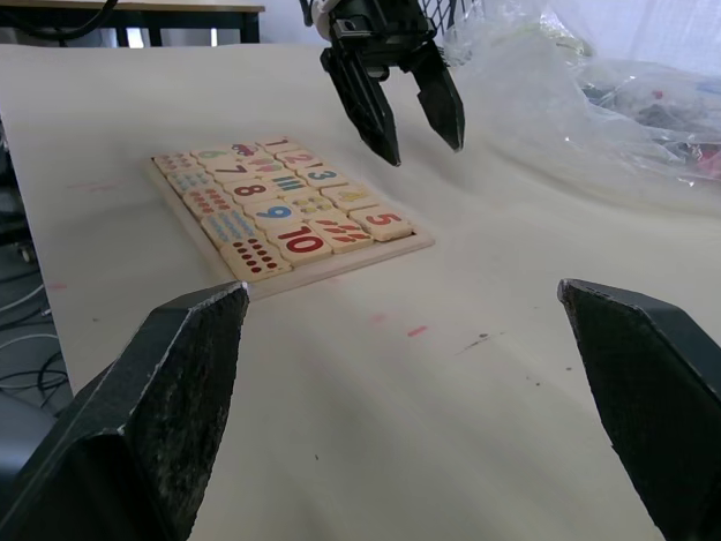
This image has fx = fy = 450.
| distance from camera to the spot at pixel (477, 367) (cm) | 19 |
| shallower of the spot at pixel (478, 367) and the spot at pixel (578, 218) | spot at pixel (478, 367) |
| range to the spot at pixel (448, 412) (cm) | 17 |
| nearer of the spot at pixel (58, 173) and the spot at pixel (442, 405) | spot at pixel (442, 405) |
| camera-to-spot at pixel (60, 292) distance (cm) | 21 |
